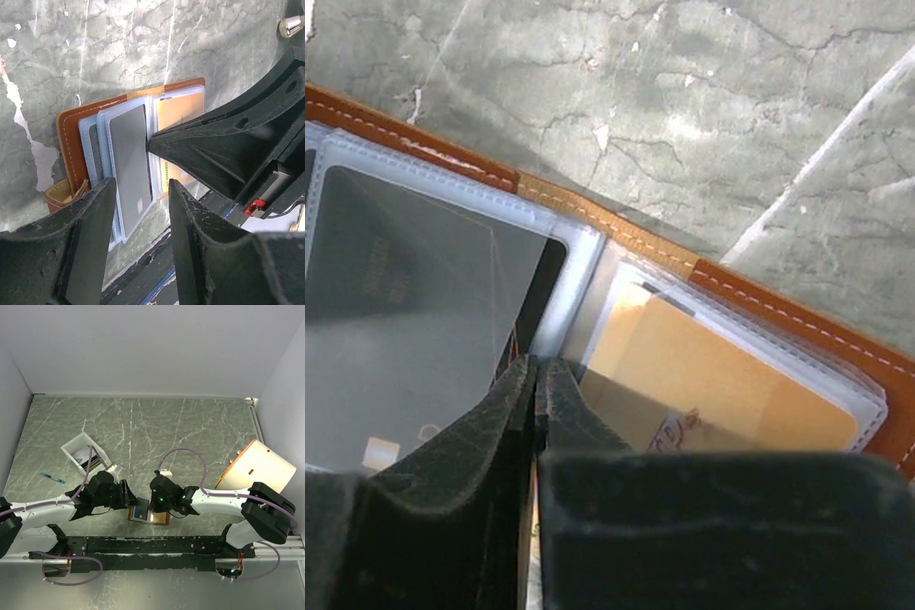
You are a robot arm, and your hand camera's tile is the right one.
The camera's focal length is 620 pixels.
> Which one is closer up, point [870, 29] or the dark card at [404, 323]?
point [870, 29]
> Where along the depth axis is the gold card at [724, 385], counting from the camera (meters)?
0.127
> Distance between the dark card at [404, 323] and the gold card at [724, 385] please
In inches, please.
2.9
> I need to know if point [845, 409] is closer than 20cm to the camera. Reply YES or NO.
YES
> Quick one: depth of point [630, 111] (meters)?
0.126
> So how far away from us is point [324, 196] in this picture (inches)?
5.2
